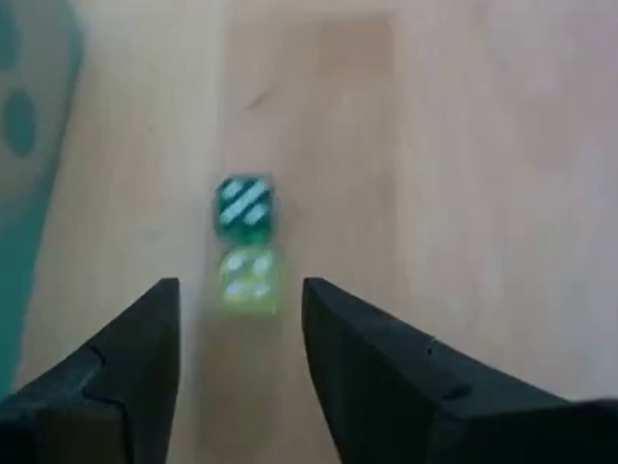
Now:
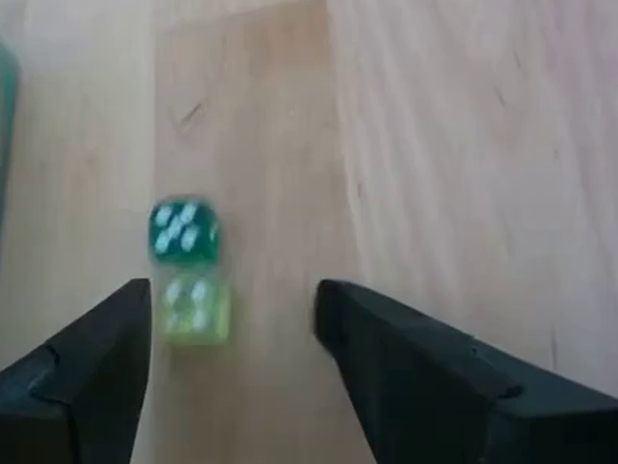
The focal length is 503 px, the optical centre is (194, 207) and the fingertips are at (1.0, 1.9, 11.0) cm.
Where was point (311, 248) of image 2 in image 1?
[362, 239]
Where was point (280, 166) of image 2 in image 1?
[339, 161]
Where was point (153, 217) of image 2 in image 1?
[221, 189]
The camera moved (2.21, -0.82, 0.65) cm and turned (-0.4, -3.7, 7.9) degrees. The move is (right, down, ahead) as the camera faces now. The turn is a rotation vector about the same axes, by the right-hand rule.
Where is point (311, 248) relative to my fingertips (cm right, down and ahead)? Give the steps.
Match in image 1: (362, 239)
Lens distortion: small
Corrected for the turn = (362, 239) rotated by (0.4, 3.7, -7.9) degrees = (401, 210)
Disparity in x = 401 - 311 = 90 px
Pixels from centre = 401 - 194 = 207 px
Depth = (focal length × move right - pixels from centre × move ahead) / disparity = (503 × 2.21 - 207 × 0.65) / 90 = (1111.63 - 134.55) / 90 = 977.08 / 90 = 10.9 cm
Right of the camera = (x - centre x) × depth / focal length = (311 - 194) × 10.9 / 503 = 2.5 cm
Down from the camera = (y - centre y) × depth / focal length = (248 - 207) × 10.9 / 503 = 0.9 cm
Offset = (right, down, depth) - fingertips = (2.5, 0.9, 10.9) - (1.0, 1.9, 11.0) = (1.5, -1.0, -0.1) cm
Is that point where the fingertips would close? maybe
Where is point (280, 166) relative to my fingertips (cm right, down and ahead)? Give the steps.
Match in image 1: (339, 161)
Lens distortion: small
Corrected for the turn = (339, 161) rotated by (0.4, 3.7, -7.9) degrees = (367, 134)
Disparity in x = 367 - 280 = 87 px
Pixels from centre = 367 - 194 = 173 px
Depth = (focal length × move right - pixels from centre × move ahead) / disparity = (503 × 2.21 - 173 × 0.65) / 87 = (1111.63 - 112.45) / 87 = 999.18 / 87 = 11.5 cm
Right of the camera = (x - centre x) × depth / focal length = (280 - 194) × 11.5 / 503 = 2.0 cm
Down from the camera = (y - centre y) × depth / focal length = (166 - 207) × 11.5 / 503 = -0.9 cm
Offset = (right, down, depth) - fingertips = (2.0, -0.9, 11.5) - (1.0, 1.9, 11.0) = (1.0, -2.8, 0.5) cm
Is that point where the fingertips would close? no
